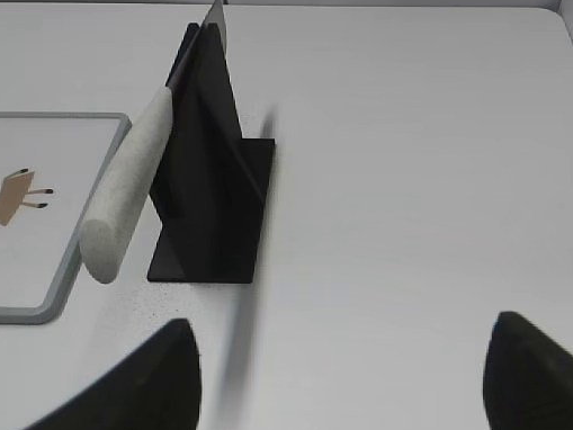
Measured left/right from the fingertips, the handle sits 106 mm to the left.
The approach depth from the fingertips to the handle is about 144 mm.
